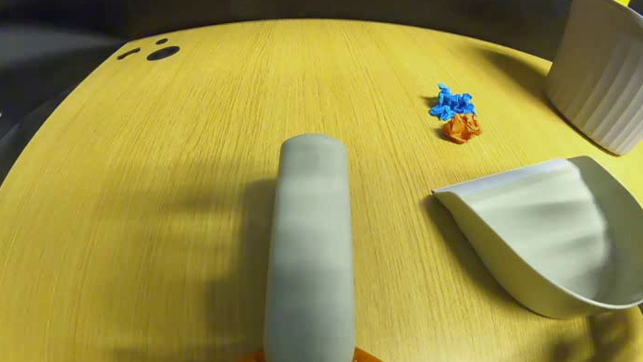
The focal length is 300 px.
As far as I can tell, the grey small broom at (311, 268) is 12 cm from the camera.
As far as I can tell, pixel (403, 288) is 17 cm from the camera.
As far as I can tell, pixel (104, 189) is 22 cm from the camera.
As far as I can tell, pixel (191, 242) is 19 cm from the camera.
